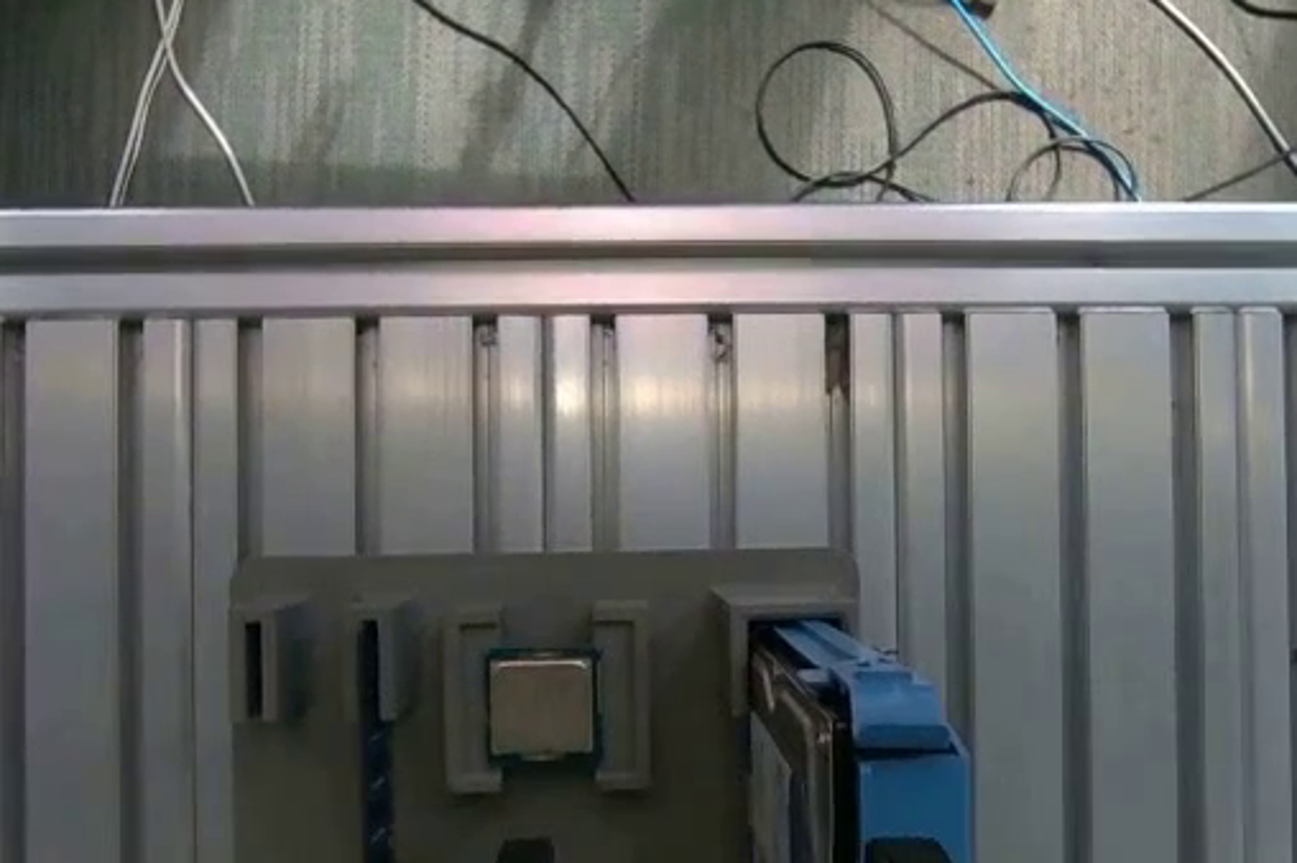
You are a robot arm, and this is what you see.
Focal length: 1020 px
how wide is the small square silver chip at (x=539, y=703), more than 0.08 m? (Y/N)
N.
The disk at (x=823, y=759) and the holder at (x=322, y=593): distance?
Around 0.197 m.
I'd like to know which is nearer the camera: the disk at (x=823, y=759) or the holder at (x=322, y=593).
The disk.
